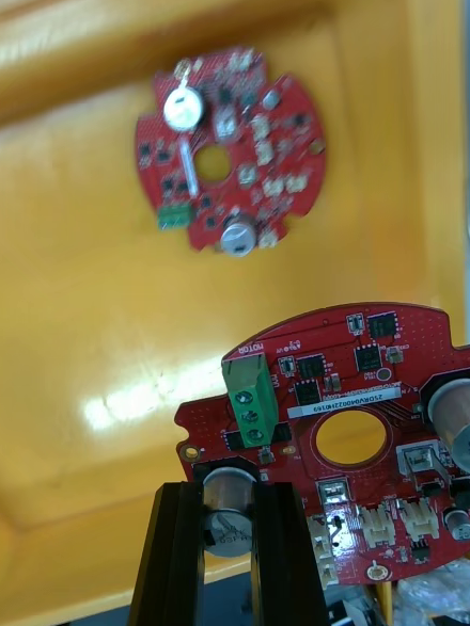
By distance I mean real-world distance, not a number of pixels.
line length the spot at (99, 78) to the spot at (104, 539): 296 mm
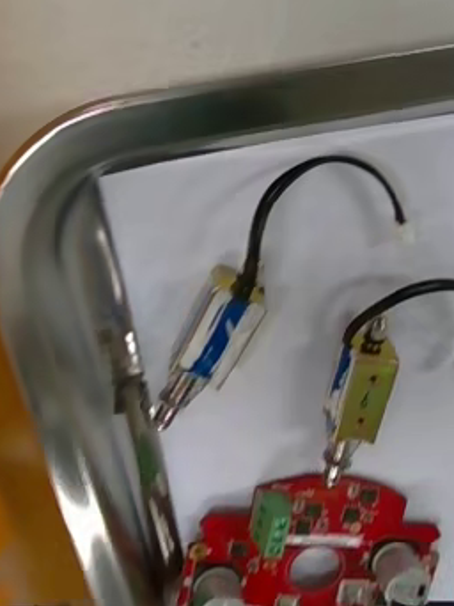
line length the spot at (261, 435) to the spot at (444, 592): 111 mm
